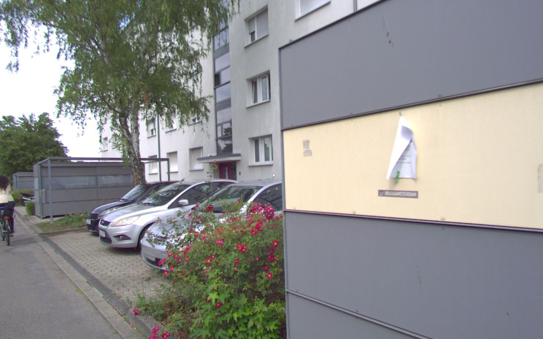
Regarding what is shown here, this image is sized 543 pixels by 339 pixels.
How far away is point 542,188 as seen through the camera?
1346mm

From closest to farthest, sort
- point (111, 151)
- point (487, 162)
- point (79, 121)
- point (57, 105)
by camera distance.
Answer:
point (487, 162)
point (57, 105)
point (79, 121)
point (111, 151)

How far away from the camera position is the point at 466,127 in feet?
4.94

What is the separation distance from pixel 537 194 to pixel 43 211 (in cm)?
1599

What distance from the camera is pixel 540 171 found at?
1339mm

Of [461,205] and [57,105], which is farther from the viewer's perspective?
[57,105]

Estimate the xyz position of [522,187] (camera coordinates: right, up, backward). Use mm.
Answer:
(960, -70, -1383)

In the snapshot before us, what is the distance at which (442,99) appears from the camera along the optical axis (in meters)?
1.55

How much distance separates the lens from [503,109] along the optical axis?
4.77 feet

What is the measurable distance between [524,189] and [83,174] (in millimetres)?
16095

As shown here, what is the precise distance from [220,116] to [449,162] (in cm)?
1767

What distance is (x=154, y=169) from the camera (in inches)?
1004

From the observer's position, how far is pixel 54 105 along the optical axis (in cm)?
835

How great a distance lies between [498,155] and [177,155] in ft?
70.7

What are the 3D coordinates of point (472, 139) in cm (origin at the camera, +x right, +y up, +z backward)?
(84, 12, -150)

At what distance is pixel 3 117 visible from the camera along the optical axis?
5015 centimetres

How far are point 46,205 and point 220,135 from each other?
352 inches

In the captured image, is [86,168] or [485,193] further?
[86,168]

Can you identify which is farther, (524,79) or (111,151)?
(111,151)

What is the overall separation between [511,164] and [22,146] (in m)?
34.8

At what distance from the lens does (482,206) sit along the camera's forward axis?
1.46 metres

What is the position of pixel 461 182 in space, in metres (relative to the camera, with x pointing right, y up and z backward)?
(0.82, -0.06, -1.54)

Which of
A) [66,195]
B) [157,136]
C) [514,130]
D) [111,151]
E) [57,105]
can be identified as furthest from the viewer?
[111,151]
